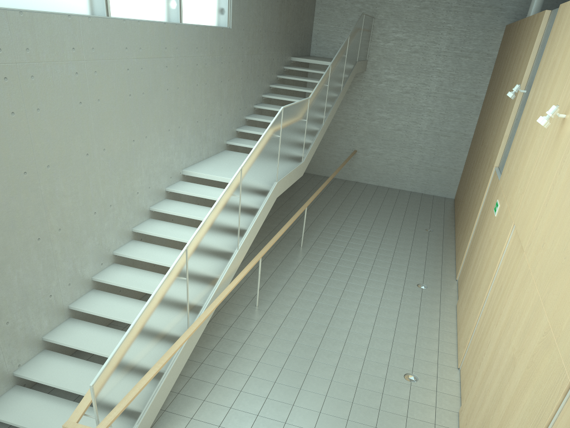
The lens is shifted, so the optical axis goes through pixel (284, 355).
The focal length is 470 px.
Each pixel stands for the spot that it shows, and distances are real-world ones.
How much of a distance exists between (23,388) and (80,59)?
3431mm

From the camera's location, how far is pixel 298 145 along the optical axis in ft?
25.7

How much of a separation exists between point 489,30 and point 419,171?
350cm

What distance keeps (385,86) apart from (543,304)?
446 inches

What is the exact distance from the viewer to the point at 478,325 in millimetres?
5895

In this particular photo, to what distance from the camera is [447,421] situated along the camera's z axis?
550 cm

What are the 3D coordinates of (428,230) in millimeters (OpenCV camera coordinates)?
(3349, -2911, 11048)

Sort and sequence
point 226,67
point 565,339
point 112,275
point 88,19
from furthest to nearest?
point 226,67 > point 112,275 > point 88,19 > point 565,339

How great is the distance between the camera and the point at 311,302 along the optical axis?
7570 mm

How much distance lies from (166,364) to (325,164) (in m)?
11.1

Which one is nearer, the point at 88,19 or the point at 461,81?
the point at 88,19

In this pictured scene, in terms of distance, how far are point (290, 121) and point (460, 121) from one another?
7648mm

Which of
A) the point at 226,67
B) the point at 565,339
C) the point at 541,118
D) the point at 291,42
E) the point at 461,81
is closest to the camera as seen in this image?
the point at 565,339

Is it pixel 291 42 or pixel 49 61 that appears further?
pixel 291 42

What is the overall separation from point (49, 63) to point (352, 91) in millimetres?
10361

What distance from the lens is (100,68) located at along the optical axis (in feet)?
16.8

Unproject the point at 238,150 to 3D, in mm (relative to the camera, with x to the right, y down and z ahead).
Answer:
(-931, -4102, 9475)

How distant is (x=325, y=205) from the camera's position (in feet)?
39.0

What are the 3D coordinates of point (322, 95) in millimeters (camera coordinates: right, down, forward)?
(671, -4718, 8569)

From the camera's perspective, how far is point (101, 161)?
5501 millimetres

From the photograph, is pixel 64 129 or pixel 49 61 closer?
pixel 49 61

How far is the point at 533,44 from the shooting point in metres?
6.83

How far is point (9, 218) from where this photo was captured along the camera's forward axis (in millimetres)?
4440
